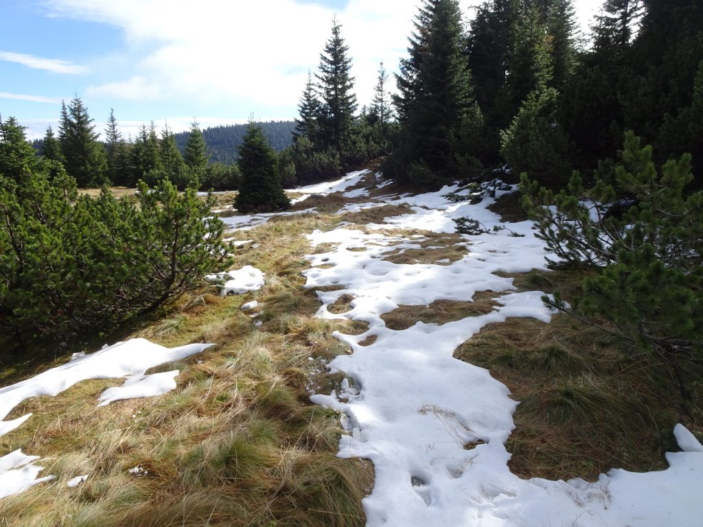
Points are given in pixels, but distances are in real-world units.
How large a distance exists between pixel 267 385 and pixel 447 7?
1982cm

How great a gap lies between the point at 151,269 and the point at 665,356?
17.9 feet

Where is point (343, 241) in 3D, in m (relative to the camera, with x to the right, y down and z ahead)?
(-0.18, -0.50, 8.02)

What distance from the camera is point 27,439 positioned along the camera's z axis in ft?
9.13

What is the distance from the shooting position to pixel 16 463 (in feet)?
8.23

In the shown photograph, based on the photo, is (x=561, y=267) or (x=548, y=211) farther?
(x=561, y=267)

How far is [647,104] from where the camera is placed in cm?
723

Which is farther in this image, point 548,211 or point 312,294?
point 312,294

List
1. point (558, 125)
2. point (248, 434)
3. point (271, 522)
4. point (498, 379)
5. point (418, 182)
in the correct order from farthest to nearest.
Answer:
point (418, 182) → point (558, 125) → point (498, 379) → point (248, 434) → point (271, 522)

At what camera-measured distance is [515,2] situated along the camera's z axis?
21016mm

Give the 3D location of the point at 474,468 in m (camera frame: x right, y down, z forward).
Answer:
(0.74, 1.24, 2.10)

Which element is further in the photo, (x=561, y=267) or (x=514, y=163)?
(x=514, y=163)

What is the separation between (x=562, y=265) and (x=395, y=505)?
14.5ft

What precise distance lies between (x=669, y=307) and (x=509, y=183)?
10.2 metres

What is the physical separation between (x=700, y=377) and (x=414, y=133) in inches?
642

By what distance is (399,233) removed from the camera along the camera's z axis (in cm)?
873

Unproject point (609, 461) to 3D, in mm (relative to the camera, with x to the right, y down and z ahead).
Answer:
(1545, 1187, 2084)

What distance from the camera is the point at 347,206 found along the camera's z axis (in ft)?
46.4

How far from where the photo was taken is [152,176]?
75.6ft

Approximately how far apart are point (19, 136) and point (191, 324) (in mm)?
22114

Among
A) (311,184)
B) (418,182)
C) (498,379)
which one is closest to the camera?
(498,379)

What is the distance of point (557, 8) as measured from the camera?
2606 centimetres

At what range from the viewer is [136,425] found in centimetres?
269
